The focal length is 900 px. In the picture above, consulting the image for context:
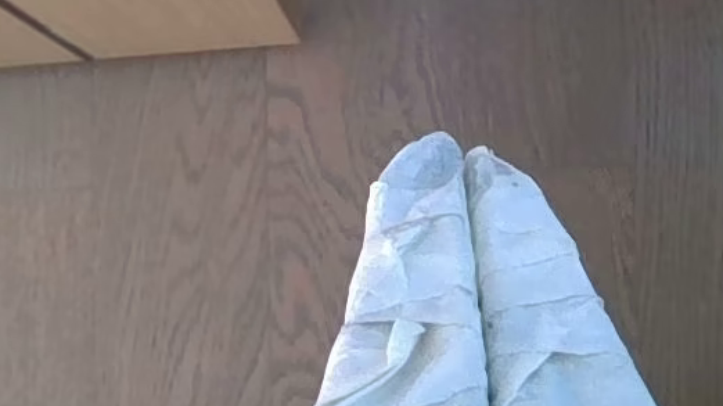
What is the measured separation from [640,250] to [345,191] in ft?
0.704

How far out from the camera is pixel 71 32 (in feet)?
1.950

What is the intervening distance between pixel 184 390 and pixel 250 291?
3.31 inches

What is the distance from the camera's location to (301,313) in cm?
64.7

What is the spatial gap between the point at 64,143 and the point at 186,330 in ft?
0.544

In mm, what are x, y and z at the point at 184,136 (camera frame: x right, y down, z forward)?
(-129, -49, 666)

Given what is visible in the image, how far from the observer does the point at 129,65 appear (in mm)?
672

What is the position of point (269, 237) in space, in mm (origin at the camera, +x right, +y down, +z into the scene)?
(-66, 25, 655)

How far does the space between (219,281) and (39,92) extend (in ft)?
0.644

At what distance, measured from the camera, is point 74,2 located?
0.540 metres

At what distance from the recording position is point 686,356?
0.628 meters

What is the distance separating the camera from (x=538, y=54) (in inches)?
25.98

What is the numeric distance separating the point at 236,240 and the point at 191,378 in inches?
4.09

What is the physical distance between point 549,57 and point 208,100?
0.252 meters

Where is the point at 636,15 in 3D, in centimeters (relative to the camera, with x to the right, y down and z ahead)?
(20.1, -13.7, 65.8)

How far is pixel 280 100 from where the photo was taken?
667 mm

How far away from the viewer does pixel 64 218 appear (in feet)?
2.171

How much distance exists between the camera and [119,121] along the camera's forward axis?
0.669 m
